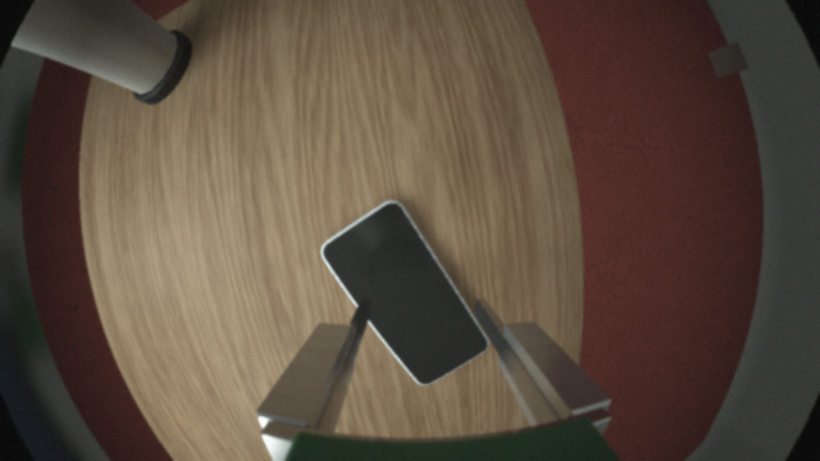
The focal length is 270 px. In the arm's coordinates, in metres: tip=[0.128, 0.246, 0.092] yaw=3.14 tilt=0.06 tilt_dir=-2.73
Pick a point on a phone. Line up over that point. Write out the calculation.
Phone: at (405, 292)
Spot straight below the gripper: (418, 290)
Error right in the image ≈ -0.010 m
Error up in the image ≈ -0.001 m
Image right, in the arm's axes = (cos(yaw), sin(yaw)) = (cos(3.14), sin(3.14)) = (-1.000, 0.002)
Image up, in the arm's axes = (-sin(yaw), cos(yaw)) = (-0.002, -1.000)
Move = error right · image right + error up · image up = -0.010 · (-1.000, 0.002) + (-0.001) · (-0.002, -1.000) = (0.010, 0.001) m
Goal = tip + move = (0.128, 0.246) + (0.010, 0.001) = (0.138, 0.247) m
Length of the move = √(0.010² + 0.001²) = 0.010 m
Already lined up (within 0.02 m)? 0.010 < 0.02, so yes
